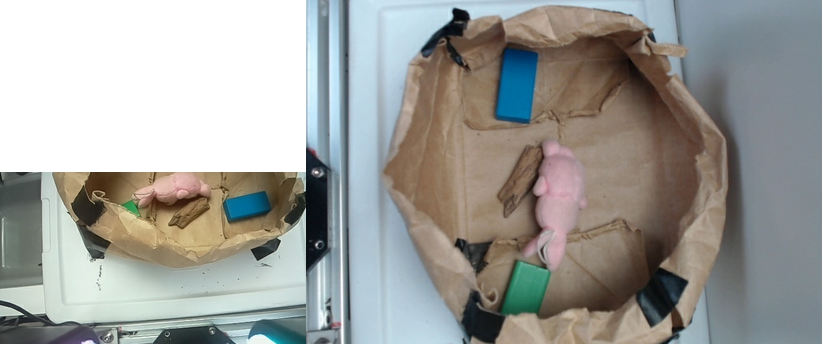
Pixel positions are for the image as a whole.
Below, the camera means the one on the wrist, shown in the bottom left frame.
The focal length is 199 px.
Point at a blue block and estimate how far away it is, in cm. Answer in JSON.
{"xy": [247, 205], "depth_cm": 27.0}
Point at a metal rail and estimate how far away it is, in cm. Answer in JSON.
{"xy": [225, 320], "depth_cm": 27.0}
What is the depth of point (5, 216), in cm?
36.5
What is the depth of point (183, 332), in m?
0.26
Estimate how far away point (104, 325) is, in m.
0.28
